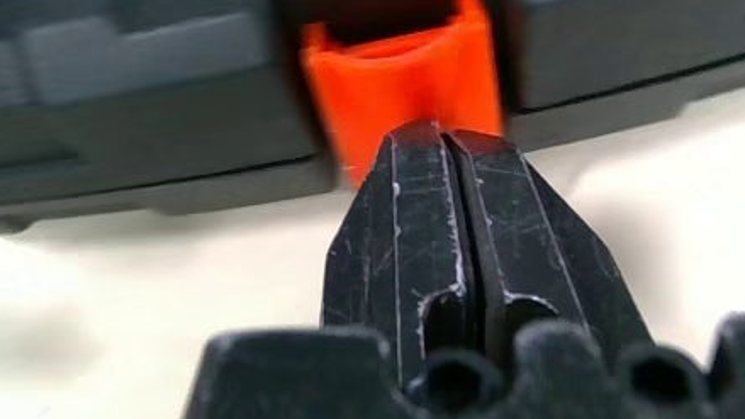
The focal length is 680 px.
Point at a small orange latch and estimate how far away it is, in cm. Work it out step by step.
Position in the image: (435, 73)
Edges: (320, 109), (492, 52)
Size in the image = √((492 − 320)² + (109 − 52)²) = 181 px
True size ≈ 2.8 cm
Distance from the camera = focal length × true size ÷ size in the image = 680 × 2.8 ÷ 181 = 10.5 cm
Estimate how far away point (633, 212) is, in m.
0.127
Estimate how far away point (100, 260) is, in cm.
13.5
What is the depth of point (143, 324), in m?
0.127
